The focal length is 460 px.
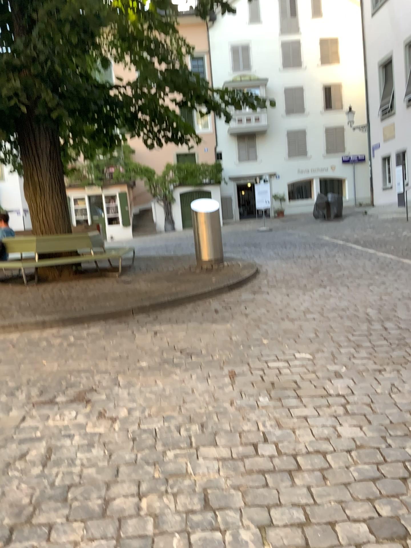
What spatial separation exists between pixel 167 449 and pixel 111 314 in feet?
8.45

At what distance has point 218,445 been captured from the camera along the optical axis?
2.34 metres

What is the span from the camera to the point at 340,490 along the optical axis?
1.98 metres

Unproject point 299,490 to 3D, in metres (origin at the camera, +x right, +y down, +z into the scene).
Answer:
(0.41, 0.97, 1.98)

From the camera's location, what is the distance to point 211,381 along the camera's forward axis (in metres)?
3.10

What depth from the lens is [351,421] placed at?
2.52 metres

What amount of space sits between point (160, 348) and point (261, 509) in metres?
2.00

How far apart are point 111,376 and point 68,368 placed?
402 millimetres

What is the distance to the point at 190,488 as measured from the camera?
203cm

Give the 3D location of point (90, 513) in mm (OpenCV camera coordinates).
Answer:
(-471, 1010, 1875)

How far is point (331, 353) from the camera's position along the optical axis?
3539mm

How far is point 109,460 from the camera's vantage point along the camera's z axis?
7.34 ft

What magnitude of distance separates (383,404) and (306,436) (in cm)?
63

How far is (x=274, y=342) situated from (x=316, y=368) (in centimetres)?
60

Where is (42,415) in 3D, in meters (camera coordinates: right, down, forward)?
(-0.96, 0.88, 2.71)

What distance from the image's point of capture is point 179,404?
278 centimetres

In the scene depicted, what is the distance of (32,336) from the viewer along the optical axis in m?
4.20
